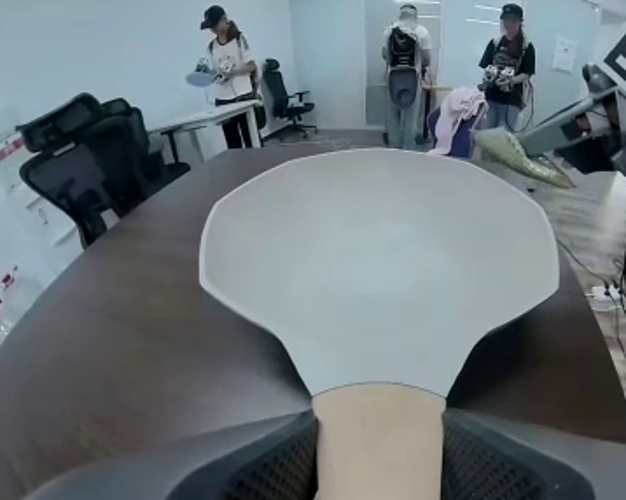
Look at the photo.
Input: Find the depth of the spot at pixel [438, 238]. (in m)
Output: 0.272
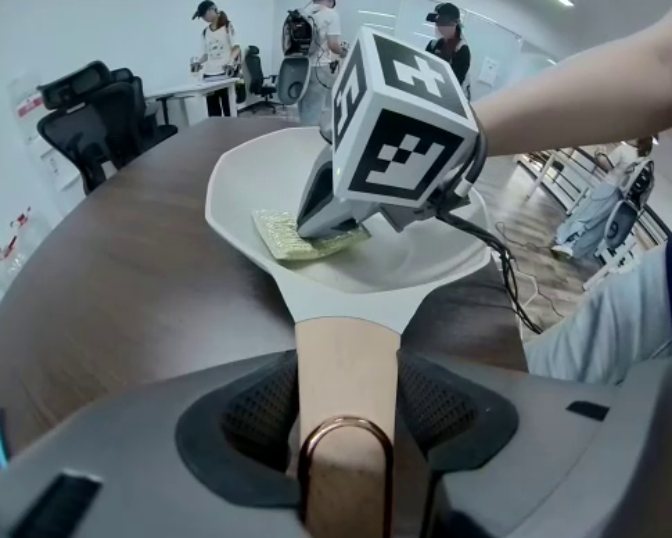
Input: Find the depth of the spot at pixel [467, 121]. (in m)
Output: 0.079
